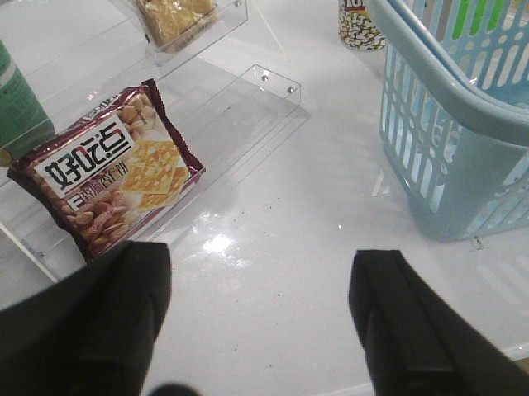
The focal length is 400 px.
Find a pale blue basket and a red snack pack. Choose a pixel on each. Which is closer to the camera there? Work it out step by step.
Pale blue basket: pixel (455, 115), depth ≈ 25.8 cm
Red snack pack: pixel (121, 165), depth ≈ 37.2 cm
Comparison: 25.8 < 37.2
Closer: pale blue basket
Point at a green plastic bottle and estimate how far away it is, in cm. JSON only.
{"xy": [25, 120], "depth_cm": 34.2}
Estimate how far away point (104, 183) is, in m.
0.365
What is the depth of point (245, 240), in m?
0.410
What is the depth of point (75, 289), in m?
0.083
